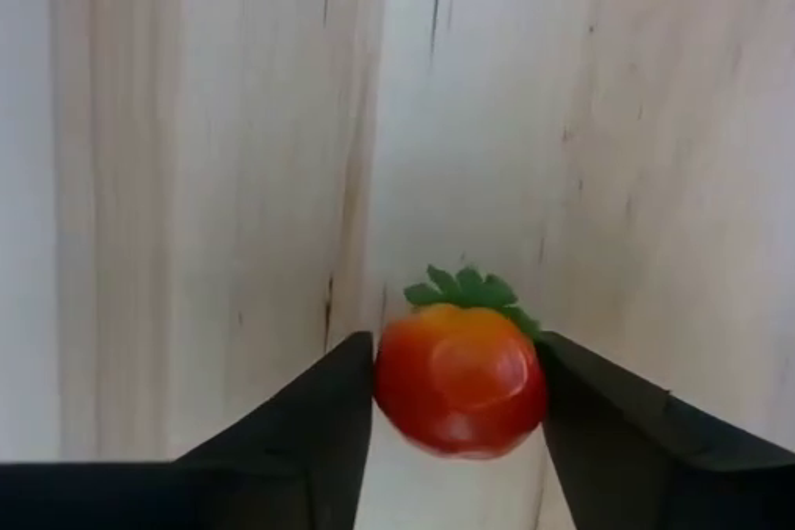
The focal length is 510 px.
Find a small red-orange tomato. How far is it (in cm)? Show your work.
Position in the image: (458, 383)
Edges: (377, 381), (544, 381)
Span in the image = 544 - 377 = 167 px
Actual span ~ 3.0 cm
Distance = focal length * actual span / span in the image = 510 * 3.0 / 167 = 9.2 cm
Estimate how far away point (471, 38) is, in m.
0.107
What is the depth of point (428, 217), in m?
0.112
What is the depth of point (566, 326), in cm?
11.3
